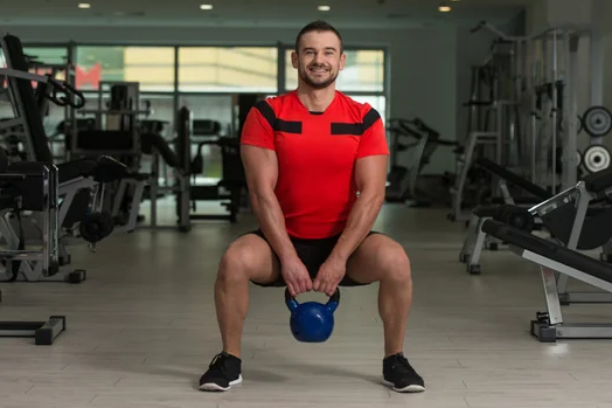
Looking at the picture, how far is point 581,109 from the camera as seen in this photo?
10910mm

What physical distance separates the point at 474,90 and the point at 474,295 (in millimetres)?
10316

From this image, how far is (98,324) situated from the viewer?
3.89 metres

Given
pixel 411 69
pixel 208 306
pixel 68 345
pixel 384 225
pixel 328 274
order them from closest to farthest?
pixel 328 274 → pixel 68 345 → pixel 208 306 → pixel 384 225 → pixel 411 69

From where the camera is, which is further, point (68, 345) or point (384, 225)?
point (384, 225)

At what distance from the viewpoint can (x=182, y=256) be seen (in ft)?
21.2

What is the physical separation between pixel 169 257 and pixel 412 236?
2.42 m

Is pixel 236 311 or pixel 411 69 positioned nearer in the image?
pixel 236 311

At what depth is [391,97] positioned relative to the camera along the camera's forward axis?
1632 centimetres

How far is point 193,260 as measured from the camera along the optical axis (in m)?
6.27

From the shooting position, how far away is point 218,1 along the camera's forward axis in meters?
13.0

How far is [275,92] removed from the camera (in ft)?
53.4

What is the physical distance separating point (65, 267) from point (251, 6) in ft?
27.6

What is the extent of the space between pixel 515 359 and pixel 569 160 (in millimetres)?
4616

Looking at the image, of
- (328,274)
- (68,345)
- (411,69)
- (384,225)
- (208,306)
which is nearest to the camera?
(328,274)

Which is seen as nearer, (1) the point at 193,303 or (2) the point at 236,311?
(2) the point at 236,311

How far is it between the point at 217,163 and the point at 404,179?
13.7 feet

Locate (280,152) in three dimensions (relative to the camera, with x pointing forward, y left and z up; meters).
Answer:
(2.78, 0.07, 0.14)

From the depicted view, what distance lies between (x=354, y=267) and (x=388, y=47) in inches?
542

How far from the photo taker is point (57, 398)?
8.81 feet

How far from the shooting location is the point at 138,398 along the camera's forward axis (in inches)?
106

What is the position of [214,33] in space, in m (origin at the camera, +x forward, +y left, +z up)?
(16.02, 1.43, 2.66)

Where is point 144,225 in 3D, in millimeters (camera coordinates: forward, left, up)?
(8871, 1395, -181)
